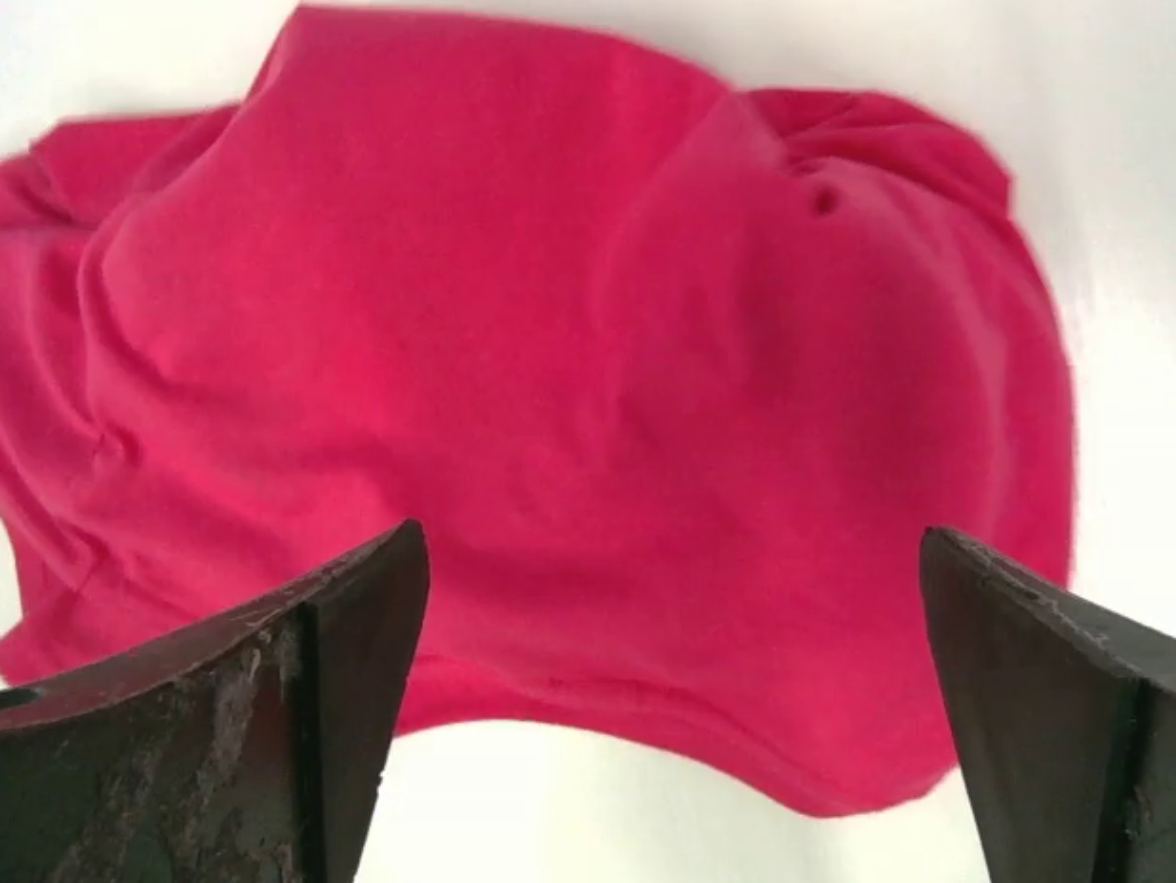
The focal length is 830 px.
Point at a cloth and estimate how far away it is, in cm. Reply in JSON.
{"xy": [548, 297], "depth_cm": 27.4}
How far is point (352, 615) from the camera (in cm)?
11.3
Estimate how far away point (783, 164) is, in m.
0.245
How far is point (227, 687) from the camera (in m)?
0.083
